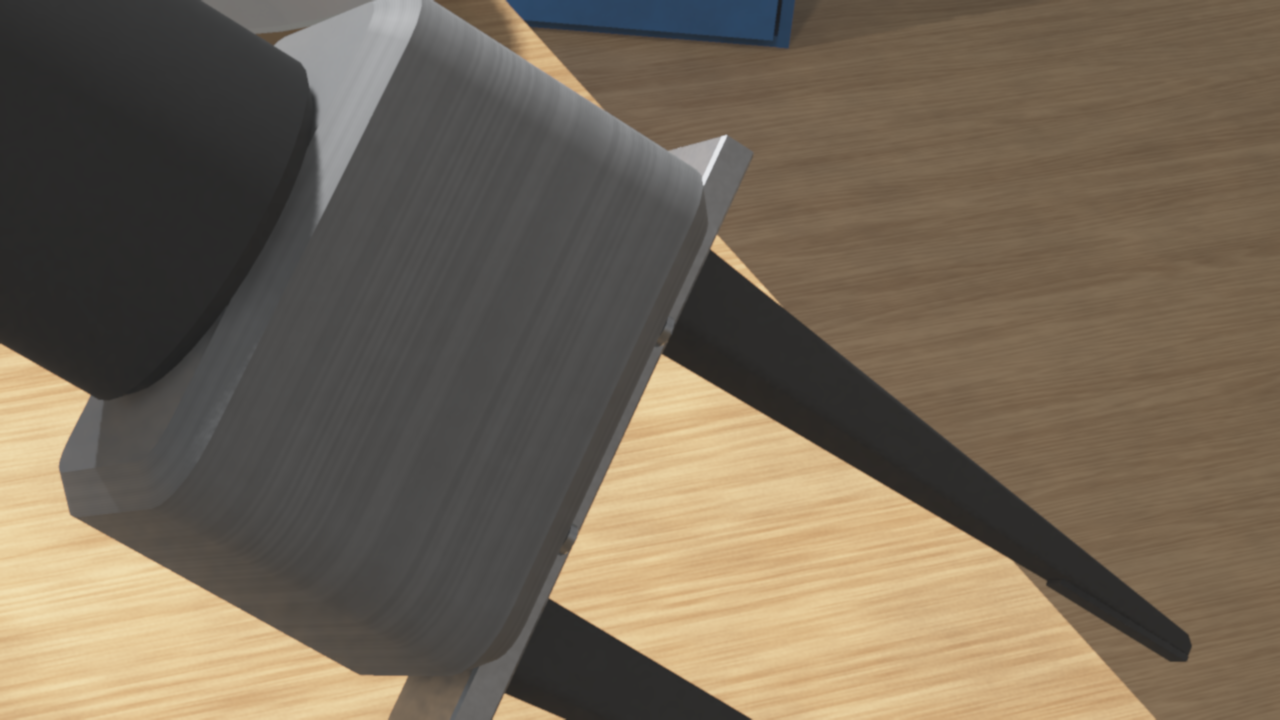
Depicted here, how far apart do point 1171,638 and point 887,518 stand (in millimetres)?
289

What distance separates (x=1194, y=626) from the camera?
7.870 ft

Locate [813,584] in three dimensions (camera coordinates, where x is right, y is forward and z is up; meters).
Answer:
(0.040, 0.851, -0.052)

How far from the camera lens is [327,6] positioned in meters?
1.06

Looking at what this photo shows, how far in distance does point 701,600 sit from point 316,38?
0.33 metres

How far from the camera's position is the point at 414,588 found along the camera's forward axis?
505mm

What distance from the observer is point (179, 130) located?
0.49 metres

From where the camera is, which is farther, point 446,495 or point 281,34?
point 281,34

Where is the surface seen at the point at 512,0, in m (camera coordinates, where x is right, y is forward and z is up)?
(-0.104, 3.005, 0.294)

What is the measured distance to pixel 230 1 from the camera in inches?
41.86

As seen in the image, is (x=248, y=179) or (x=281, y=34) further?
(x=281, y=34)

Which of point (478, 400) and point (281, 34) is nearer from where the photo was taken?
point (478, 400)

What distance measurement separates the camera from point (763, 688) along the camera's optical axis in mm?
816

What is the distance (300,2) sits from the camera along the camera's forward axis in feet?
3.50

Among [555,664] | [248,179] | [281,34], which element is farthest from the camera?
[281,34]

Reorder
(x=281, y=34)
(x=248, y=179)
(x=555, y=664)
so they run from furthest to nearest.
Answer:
(x=281, y=34), (x=555, y=664), (x=248, y=179)

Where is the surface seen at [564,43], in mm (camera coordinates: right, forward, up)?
(-62, 3013, 259)

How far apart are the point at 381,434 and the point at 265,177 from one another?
39 millimetres

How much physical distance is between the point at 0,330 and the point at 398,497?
0.194 ft

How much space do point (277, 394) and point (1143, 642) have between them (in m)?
0.17

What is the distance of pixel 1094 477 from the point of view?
99.91 inches

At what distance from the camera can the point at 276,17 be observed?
1057 millimetres
